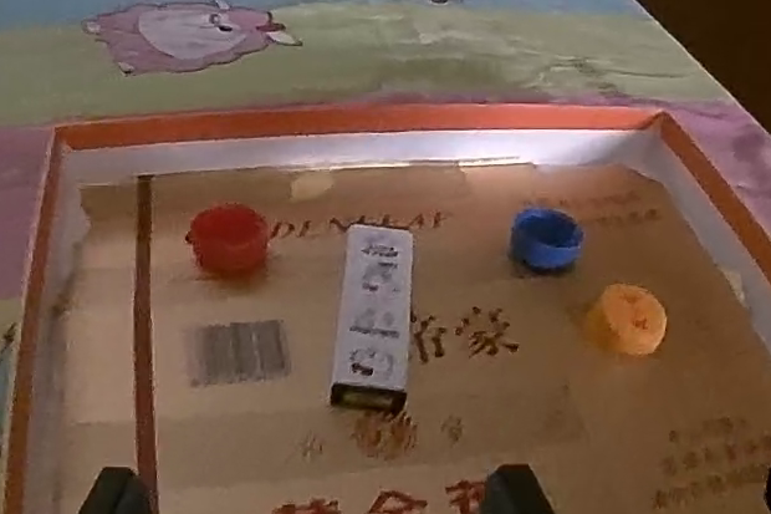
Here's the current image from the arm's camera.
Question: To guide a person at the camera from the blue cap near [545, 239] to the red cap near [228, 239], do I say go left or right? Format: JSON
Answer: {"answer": "left"}

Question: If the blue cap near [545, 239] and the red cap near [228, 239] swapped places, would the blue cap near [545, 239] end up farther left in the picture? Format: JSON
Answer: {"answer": "yes"}

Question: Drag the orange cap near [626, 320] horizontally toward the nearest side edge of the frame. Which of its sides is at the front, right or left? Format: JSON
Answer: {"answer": "right"}

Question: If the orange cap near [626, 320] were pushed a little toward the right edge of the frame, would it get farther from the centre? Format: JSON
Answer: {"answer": "yes"}

